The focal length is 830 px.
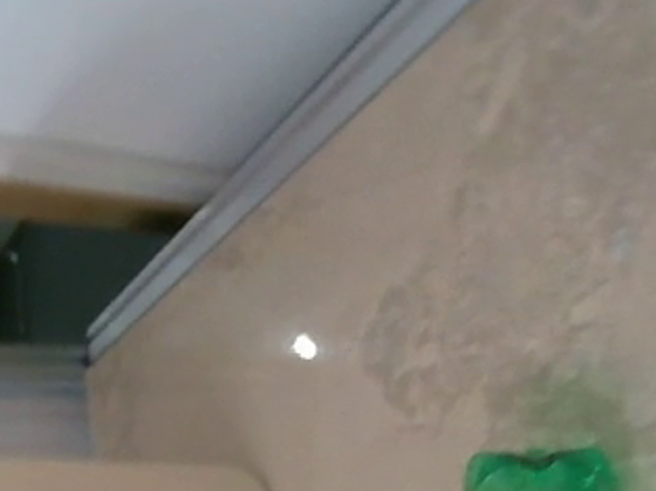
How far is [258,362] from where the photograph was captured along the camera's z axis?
586 mm

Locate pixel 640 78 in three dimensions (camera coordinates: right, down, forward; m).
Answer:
(0.130, -0.069, 0.362)

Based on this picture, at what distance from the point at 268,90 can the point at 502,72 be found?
0.883 ft

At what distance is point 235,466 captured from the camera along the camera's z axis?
597mm

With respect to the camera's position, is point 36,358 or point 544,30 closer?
point 544,30

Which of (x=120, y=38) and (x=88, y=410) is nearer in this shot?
(x=120, y=38)

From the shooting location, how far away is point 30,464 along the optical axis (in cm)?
47.7

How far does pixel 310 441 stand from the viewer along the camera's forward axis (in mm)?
524

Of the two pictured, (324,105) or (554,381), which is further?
(324,105)

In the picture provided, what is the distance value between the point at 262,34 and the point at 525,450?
35.0 cm

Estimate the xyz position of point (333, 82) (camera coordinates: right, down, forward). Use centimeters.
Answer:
(0.2, -10.7, 55.6)

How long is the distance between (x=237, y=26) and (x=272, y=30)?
26 millimetres

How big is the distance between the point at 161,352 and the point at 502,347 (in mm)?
391

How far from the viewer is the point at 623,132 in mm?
365

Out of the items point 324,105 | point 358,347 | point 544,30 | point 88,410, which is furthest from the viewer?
point 88,410

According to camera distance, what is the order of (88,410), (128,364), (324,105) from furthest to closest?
(88,410) → (128,364) → (324,105)

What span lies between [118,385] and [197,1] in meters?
0.40

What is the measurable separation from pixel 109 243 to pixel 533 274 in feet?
8.66

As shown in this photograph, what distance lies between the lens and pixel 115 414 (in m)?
0.79

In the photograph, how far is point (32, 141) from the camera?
66.5cm

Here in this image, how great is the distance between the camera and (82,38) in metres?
0.56

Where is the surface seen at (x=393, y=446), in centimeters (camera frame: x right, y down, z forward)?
(3.7, 11.3, 46.0)

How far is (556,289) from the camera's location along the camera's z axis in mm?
384
